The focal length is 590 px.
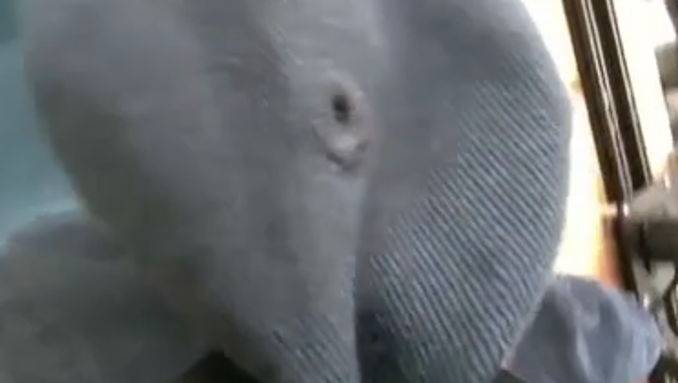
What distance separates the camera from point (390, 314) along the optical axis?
0.243ft

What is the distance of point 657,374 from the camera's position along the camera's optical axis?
0.76 m

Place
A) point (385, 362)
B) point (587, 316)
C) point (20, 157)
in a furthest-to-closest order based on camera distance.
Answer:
point (587, 316) → point (20, 157) → point (385, 362)

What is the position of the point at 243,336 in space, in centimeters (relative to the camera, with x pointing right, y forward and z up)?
(-1.1, 6.9, -1.7)

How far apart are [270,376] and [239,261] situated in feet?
0.05

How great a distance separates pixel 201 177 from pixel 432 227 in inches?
1.19

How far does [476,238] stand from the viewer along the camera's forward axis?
0.08 meters

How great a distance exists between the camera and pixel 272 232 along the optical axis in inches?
2.84

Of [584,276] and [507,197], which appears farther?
[584,276]

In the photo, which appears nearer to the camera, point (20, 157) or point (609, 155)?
point (20, 157)

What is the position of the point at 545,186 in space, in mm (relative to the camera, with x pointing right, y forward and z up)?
(27, 80, 1)

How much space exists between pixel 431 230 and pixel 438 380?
0.02 metres

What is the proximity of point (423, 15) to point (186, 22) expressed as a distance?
34 mm

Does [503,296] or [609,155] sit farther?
[609,155]

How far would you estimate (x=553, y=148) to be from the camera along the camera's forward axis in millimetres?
82

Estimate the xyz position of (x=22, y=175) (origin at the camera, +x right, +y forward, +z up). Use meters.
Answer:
(-0.177, 0.313, 0.009)

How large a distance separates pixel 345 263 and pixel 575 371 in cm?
56.5

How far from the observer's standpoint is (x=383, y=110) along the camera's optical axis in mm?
83

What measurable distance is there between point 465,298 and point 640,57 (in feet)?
2.61

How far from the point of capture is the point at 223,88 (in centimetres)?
7.6

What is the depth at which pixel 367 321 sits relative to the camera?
7.6cm

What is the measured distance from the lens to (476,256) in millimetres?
76

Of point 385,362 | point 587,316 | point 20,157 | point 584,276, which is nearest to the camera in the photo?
point 385,362
